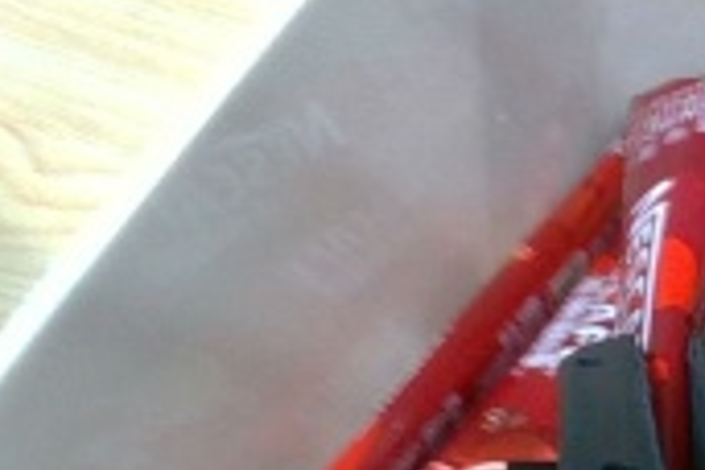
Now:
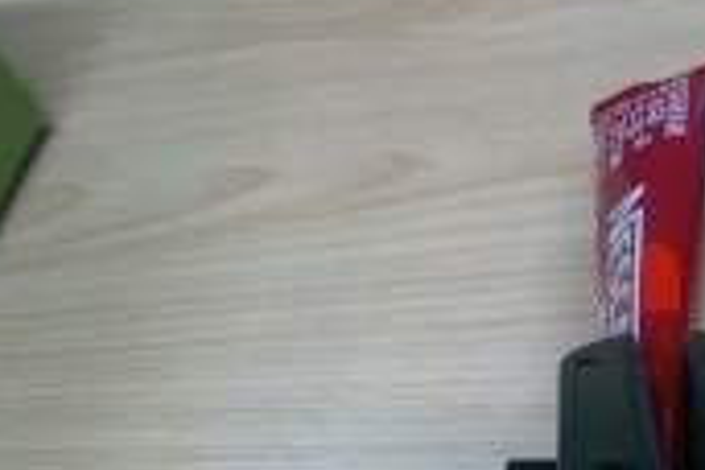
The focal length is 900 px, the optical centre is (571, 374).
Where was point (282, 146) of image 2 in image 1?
out of view
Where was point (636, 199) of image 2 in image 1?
moved
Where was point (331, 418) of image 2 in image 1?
out of view
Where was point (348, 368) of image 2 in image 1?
out of view
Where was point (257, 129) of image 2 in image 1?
out of view
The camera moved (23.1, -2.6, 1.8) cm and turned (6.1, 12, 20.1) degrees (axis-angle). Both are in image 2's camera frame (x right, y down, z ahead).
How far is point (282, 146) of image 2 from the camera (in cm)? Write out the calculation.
In image 1: out of view, so can't triangulate
Estimated depth: about 21.4 cm
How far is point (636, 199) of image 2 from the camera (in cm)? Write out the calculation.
In image 1: it moved, so can't triangulate
Estimated depth: about 12.9 cm
